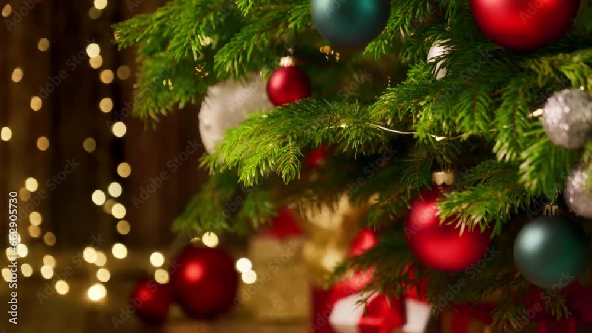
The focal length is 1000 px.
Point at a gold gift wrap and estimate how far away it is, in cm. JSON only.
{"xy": [279, 280], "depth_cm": 145.3}
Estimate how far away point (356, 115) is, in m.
0.879
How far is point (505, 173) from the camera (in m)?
0.846
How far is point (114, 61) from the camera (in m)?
1.612
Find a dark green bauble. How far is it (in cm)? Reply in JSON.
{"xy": [551, 252], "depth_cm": 82.0}
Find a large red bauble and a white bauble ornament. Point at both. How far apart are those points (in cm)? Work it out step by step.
Large red bauble: at (441, 237), depth ≈ 90.8 cm
White bauble ornament: at (230, 107), depth ≈ 112.0 cm
Offset in the image plane ≈ 24.4 cm
Depth offset = 112.0 - 90.8 = 21.2 cm
Straight-line distance = √(offset in the image plane² + depth offset²) = √(24.4² + 21.2²) = 32.3 cm
